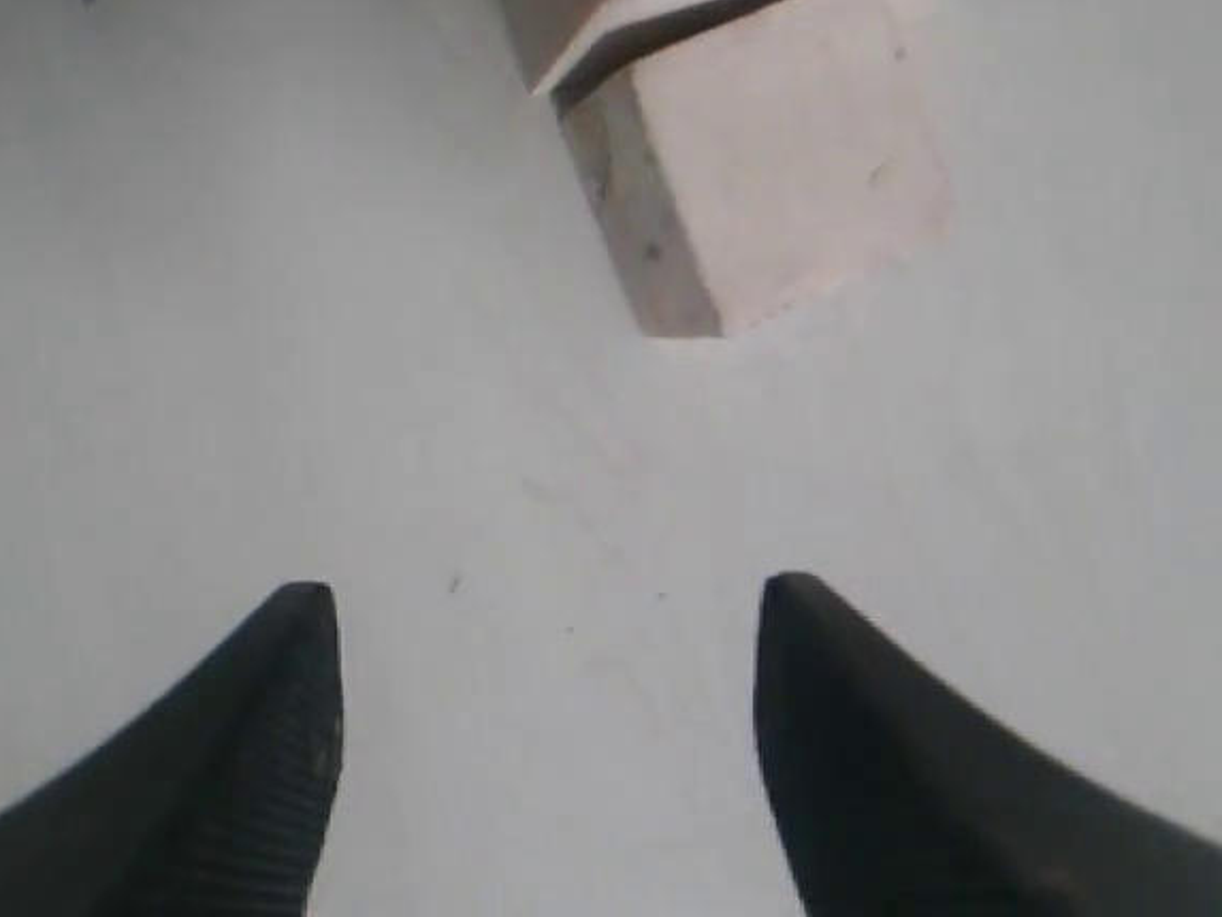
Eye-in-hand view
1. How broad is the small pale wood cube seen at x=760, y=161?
5.2 centimeters
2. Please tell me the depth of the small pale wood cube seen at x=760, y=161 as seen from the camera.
14.4 centimeters
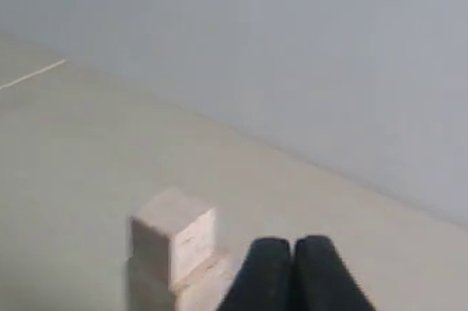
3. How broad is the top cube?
6.0 centimeters
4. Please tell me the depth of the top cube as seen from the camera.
43.4 centimeters
